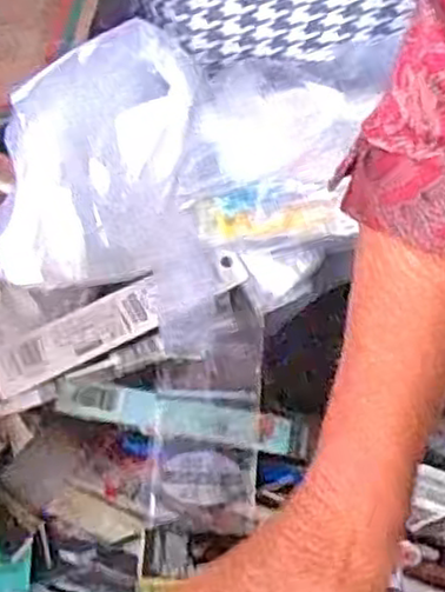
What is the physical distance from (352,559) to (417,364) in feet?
0.219

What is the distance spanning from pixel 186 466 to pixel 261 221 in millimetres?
155

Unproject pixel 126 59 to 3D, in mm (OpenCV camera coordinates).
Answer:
(-57, -143, 498)

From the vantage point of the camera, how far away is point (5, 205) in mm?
536

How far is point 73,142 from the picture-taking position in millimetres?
501

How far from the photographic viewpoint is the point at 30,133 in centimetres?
48.8

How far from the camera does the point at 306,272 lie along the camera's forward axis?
21.33 inches

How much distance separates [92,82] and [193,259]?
12.8 cm

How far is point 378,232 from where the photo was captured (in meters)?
0.281

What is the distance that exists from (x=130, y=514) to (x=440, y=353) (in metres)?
0.283

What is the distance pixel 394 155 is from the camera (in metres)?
0.278

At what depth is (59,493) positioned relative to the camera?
1.644 feet

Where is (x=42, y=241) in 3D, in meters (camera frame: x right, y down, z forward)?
(-0.106, -0.033, 0.500)

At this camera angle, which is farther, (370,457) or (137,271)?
(137,271)

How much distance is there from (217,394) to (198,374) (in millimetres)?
17

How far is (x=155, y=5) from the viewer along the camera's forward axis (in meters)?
0.519

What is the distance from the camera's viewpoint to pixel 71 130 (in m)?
0.500

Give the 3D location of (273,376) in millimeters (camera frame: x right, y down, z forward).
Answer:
(32, 49, 515)

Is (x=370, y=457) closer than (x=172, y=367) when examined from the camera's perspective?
Yes
